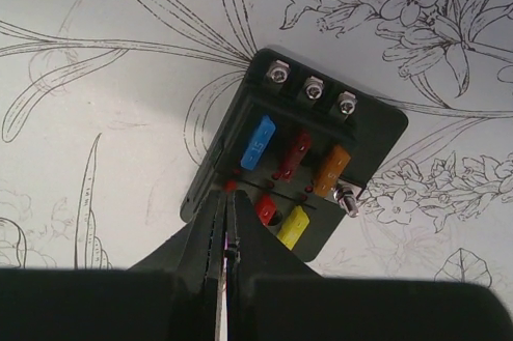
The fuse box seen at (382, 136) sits 77 mm from the gripper's fingertips.
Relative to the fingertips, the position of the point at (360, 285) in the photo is lower.
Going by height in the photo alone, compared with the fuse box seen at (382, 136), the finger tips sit lower.
